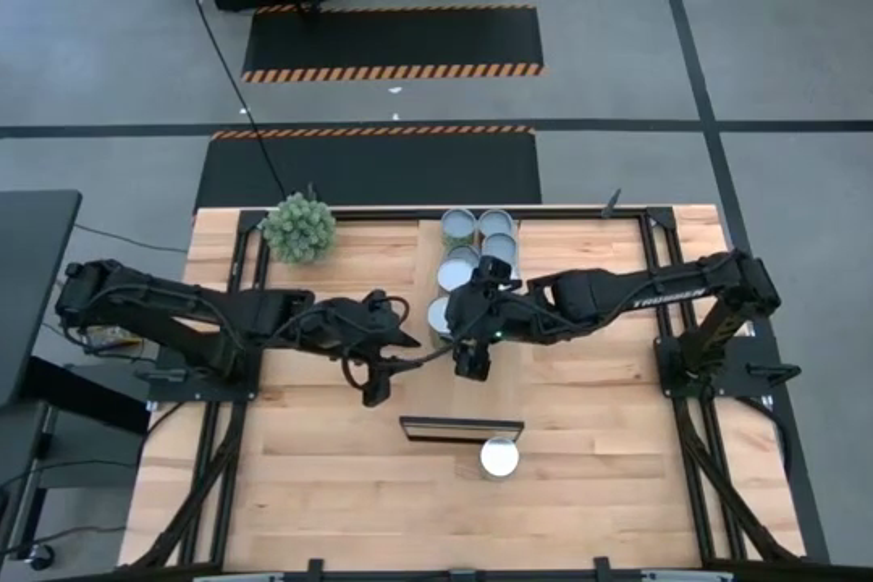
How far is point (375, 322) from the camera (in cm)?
74.3
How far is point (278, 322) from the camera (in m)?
0.695
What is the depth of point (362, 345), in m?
0.749
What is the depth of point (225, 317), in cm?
68.1
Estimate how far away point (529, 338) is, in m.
0.671
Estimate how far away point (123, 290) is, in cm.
65.5
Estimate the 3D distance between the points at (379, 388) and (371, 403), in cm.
3.3
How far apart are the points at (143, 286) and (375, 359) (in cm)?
32.7
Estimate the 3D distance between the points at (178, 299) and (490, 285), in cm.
42.6
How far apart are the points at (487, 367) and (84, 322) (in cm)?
55.5
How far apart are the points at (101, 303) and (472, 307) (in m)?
0.480
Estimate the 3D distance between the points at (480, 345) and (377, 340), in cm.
14.9
